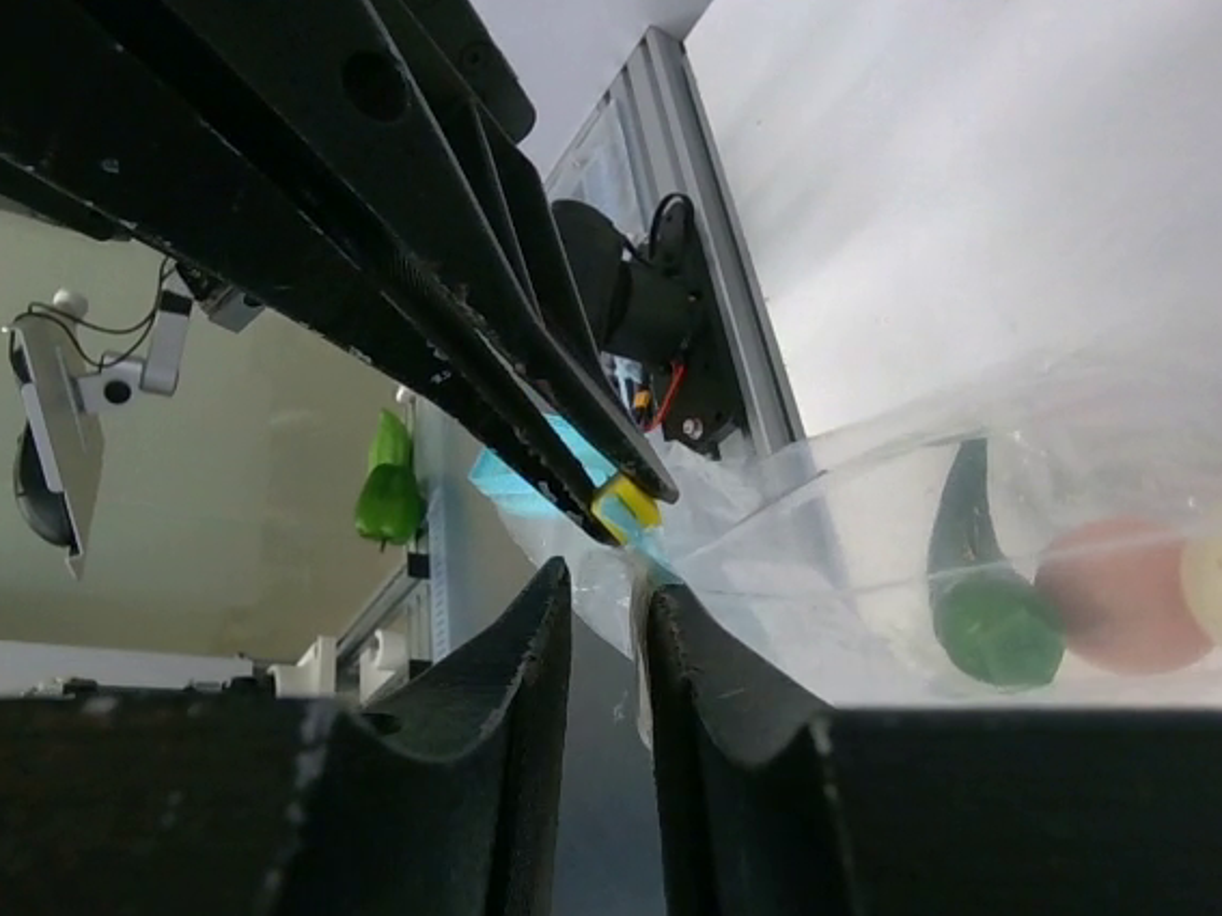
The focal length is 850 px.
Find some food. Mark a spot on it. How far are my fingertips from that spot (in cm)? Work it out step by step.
Where the fingertips would meet: at (604, 569), depth ≈ 14.9 cm
Food: at (1111, 574), depth ≈ 31.6 cm
Forward = object depth − fingertip depth = 31.6 − 14.9 = 16.7 cm
Right of the fingertips ≈ 19.0 cm
Down from the fingertips ≈ 2.1 cm
Distance = √(forward² + right² + down²) = √(16.7² + 19.0² + 2.1²) = 25.4 cm
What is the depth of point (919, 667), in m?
0.39
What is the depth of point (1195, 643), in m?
0.29
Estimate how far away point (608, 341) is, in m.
0.56
